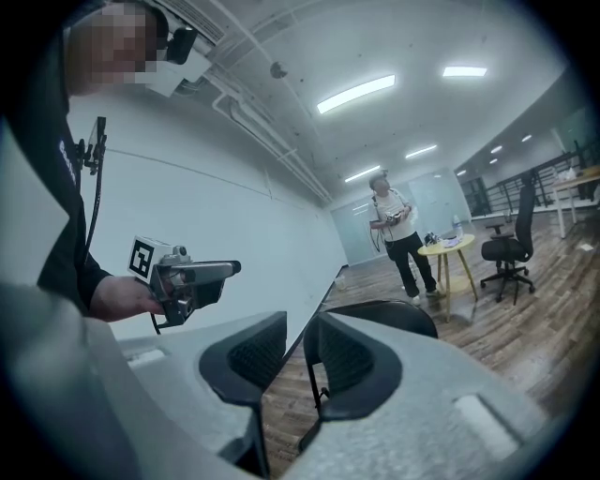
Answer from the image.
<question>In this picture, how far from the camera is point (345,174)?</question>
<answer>~488.9 cm</answer>
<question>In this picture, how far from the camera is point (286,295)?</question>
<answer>~172.8 cm</answer>
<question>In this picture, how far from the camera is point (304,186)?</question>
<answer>~412.7 cm</answer>
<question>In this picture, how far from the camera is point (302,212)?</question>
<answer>~323.2 cm</answer>
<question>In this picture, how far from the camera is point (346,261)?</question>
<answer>~530.2 cm</answer>
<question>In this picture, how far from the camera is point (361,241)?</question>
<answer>~502.9 cm</answer>
